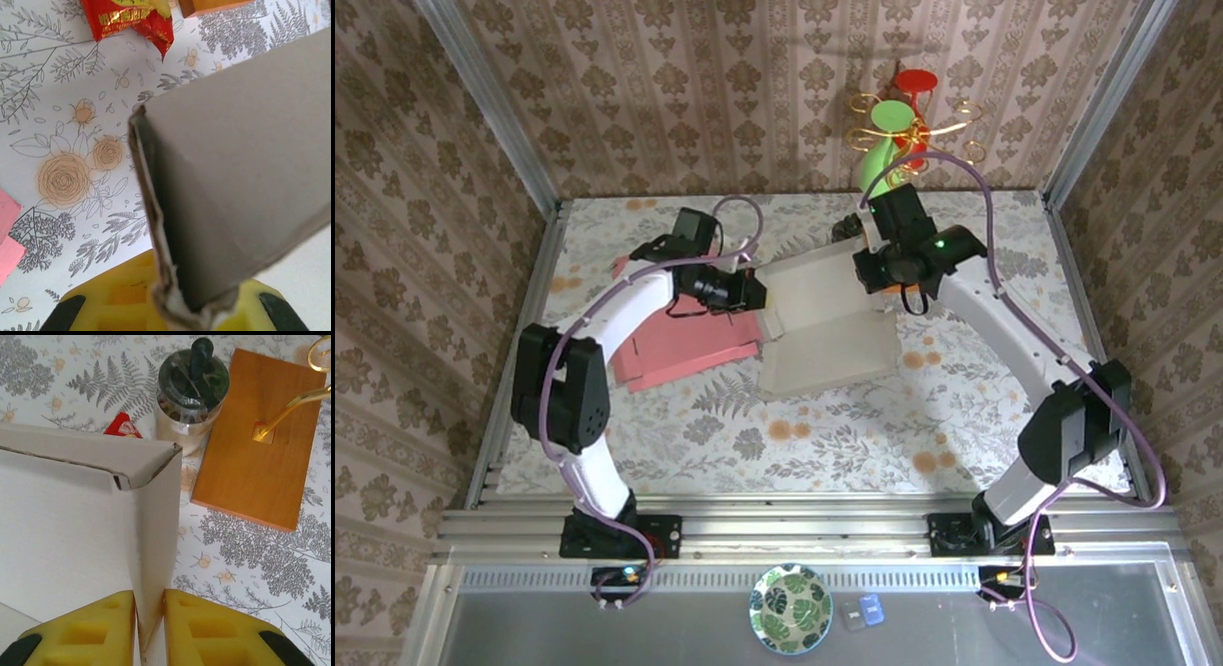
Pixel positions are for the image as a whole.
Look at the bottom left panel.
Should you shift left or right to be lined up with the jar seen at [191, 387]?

For the jar seen at [191, 387], it's right.

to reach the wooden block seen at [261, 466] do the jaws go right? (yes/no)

yes

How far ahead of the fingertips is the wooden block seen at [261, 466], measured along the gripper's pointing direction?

Something like 22.9 centimetres.

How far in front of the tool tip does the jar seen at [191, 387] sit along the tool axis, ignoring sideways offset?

17.5 centimetres ahead.

